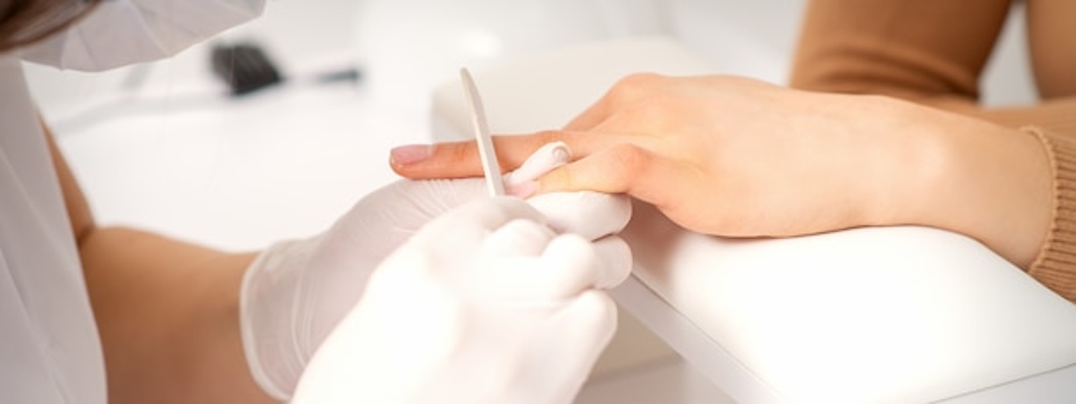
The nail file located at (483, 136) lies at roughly 0.702 m from the camera.
